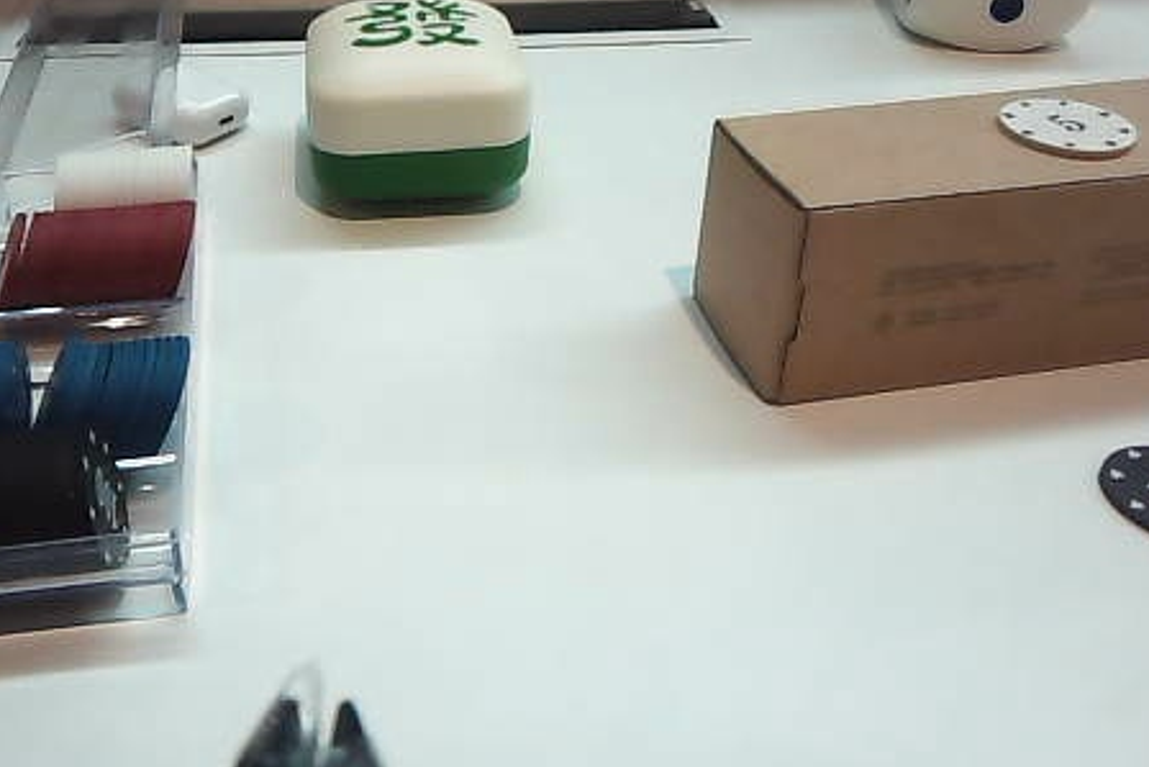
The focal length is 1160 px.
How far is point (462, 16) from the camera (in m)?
0.467
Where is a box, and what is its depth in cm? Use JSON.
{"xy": [891, 247], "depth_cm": 33.2}
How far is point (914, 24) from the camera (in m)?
0.604
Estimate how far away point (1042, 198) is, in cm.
33.3
